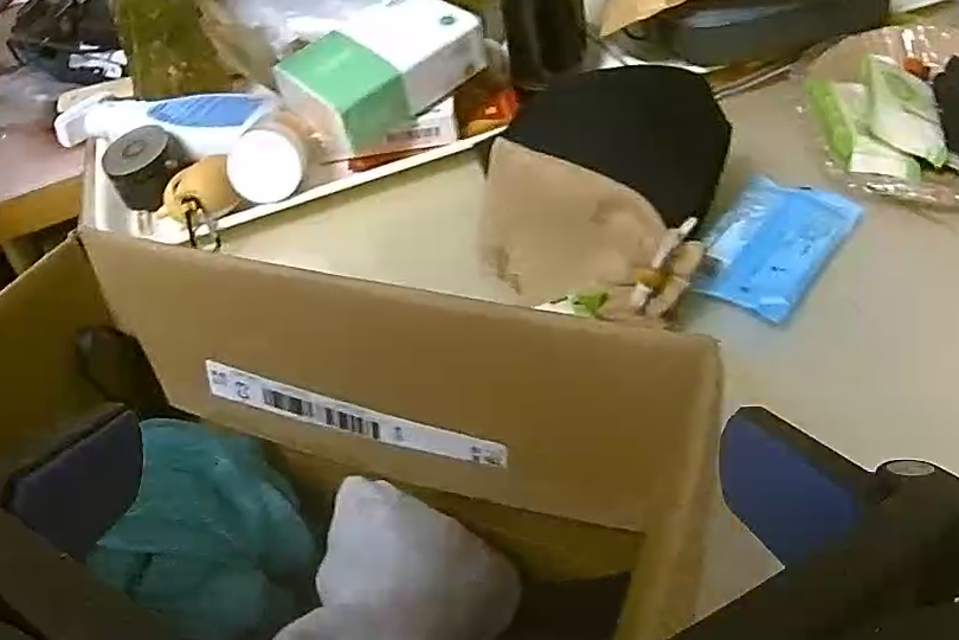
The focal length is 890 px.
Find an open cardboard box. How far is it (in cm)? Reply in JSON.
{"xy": [398, 346], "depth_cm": 29.4}
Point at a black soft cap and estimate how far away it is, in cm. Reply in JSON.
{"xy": [625, 134], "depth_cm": 48.6}
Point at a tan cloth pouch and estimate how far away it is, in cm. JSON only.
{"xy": [577, 230], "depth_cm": 49.0}
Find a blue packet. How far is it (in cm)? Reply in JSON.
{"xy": [773, 247], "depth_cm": 50.2}
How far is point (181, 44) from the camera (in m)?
0.741
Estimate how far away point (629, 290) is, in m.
0.475
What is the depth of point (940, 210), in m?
0.515
